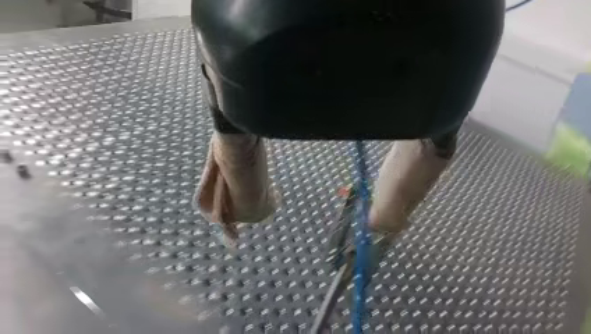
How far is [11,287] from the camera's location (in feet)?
1.02

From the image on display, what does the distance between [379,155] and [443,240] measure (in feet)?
0.55

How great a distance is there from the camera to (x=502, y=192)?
612 millimetres

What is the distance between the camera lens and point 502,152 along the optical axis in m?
0.72

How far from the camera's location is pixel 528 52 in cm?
106.0

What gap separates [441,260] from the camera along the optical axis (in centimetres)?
45.8

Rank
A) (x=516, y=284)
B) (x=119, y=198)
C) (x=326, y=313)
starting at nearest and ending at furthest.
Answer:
(x=326, y=313) → (x=119, y=198) → (x=516, y=284)

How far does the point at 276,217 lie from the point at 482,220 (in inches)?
10.79

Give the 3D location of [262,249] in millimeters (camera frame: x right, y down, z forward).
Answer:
(-36, 67, 406)

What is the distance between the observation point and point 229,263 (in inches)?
15.07

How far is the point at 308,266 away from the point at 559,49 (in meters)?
0.98

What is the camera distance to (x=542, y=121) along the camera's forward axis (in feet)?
3.42

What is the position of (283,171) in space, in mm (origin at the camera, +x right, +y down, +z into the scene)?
(-20, -10, 516)

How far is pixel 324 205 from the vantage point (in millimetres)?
487

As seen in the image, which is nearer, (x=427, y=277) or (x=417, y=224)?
(x=427, y=277)

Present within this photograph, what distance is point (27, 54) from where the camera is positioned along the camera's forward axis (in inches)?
22.33

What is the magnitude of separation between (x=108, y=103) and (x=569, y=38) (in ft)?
3.44

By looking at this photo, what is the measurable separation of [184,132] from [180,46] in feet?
0.86

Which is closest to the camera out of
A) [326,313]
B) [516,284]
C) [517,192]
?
[326,313]

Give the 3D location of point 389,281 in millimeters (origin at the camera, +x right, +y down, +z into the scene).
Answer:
(87, 100, 414)

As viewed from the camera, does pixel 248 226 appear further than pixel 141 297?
Yes

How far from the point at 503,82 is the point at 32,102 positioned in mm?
1044
